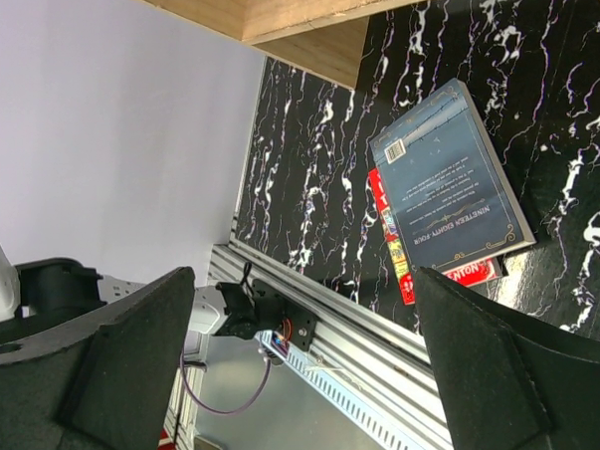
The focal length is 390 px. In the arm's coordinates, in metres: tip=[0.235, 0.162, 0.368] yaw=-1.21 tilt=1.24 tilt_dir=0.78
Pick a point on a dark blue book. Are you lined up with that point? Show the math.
Dark blue book: pixel (457, 212)
Going straight down, the gripper lands at: (584, 280)
Gap right in the image: about -0.106 m
Gap up in the image: about 0.079 m
Image right, in the arm's axes = (cos(yaw), sin(yaw)) = (cos(-1.21), sin(-1.21)) = (0.353, -0.936)
Image up, in the arm's axes = (-sin(yaw), cos(yaw)) = (0.936, 0.353)
Move = gap right * image right + gap up * image up = -0.106 * (0.353, -0.936) + 0.079 * (0.936, 0.353) = (0.037, 0.127) m
New position = tip + move = (0.235, 0.162) + (0.037, 0.127) = (0.272, 0.289) m
Length of the move = sqrt(0.037^2 + 0.127^2) = 0.132 m
Lined up (within 0.02 m)? 0.132 >= 0.02, so no
